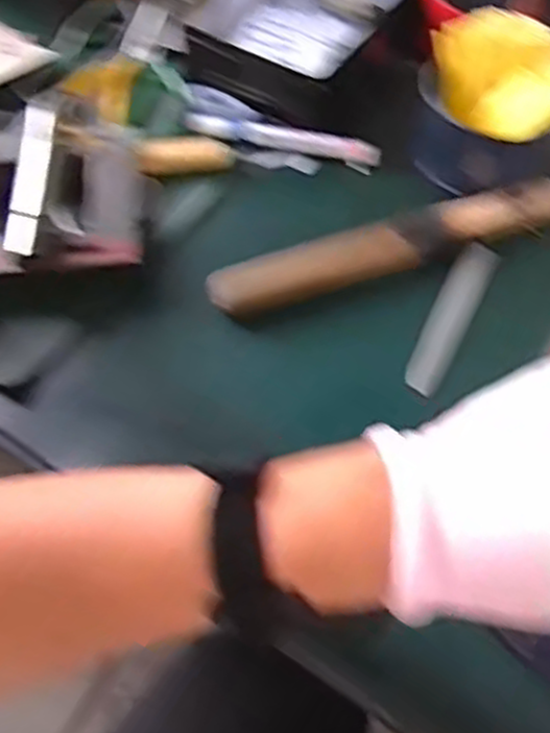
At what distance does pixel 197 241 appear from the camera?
61.8 centimetres

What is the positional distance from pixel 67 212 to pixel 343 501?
36.3cm

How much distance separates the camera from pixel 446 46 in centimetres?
58.8

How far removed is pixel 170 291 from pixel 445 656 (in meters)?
0.29

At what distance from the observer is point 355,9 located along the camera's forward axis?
0.67m

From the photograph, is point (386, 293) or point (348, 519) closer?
point (348, 519)

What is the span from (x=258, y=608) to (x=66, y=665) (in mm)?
85

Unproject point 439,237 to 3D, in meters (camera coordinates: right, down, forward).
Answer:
(0.119, -0.093, 0.575)

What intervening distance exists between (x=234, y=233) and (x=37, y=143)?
153mm

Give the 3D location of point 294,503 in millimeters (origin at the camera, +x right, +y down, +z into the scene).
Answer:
(9, 50, 317)

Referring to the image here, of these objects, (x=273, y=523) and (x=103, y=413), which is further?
(x=103, y=413)

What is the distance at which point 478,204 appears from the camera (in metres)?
0.59

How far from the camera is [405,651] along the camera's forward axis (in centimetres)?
46.3

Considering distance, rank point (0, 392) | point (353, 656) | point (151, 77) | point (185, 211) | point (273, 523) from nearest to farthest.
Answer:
point (273, 523)
point (353, 656)
point (0, 392)
point (185, 211)
point (151, 77)

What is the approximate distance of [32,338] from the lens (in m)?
0.57

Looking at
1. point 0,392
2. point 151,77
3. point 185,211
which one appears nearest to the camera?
point 0,392

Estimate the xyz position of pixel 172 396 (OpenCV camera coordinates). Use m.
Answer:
(-0.069, 0.019, 0.596)

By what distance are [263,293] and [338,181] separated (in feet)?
0.44

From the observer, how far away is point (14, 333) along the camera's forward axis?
0.57 m

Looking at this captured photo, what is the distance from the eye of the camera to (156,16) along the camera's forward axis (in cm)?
71.7

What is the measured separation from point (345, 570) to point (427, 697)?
18.8cm

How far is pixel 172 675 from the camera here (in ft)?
2.09

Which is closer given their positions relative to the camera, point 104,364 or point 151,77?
point 104,364
